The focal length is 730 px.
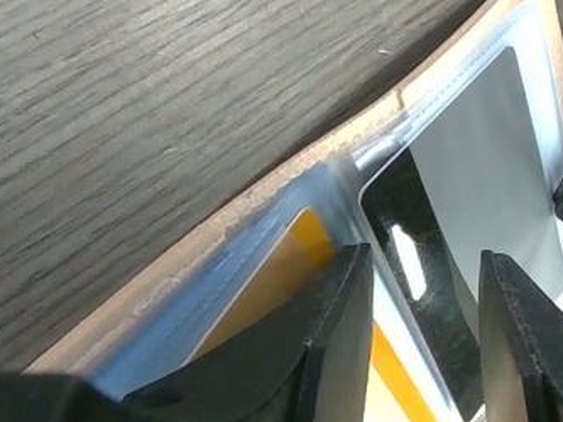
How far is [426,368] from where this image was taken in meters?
0.177

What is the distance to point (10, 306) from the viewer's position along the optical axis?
12.1 centimetres

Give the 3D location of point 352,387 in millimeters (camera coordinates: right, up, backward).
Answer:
(12, -29, -122)

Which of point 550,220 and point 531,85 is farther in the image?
point 550,220

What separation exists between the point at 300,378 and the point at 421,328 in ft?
0.300

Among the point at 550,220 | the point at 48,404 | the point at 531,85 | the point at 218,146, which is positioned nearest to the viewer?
the point at 48,404

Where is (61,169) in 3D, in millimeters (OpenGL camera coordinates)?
(-32, 6, -120)

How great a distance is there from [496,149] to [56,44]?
0.102 metres

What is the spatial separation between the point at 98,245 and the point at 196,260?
18 millimetres

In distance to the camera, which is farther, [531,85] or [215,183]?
[531,85]

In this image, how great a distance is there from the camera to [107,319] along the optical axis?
131 mm

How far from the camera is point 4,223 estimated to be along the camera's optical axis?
0.117m

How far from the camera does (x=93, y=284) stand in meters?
0.128

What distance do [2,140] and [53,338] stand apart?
0.109ft

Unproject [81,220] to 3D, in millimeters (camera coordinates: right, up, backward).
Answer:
(-30, -1, -124)

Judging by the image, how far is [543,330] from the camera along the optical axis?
0.095 metres

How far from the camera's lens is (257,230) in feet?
0.464

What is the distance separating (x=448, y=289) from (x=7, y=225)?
0.325 feet

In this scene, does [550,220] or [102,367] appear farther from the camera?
[550,220]

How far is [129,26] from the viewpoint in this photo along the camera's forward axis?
119 mm

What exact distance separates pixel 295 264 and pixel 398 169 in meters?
0.030

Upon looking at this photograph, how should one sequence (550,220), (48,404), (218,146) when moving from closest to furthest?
(48,404), (218,146), (550,220)

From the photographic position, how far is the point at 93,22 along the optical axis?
0.379ft
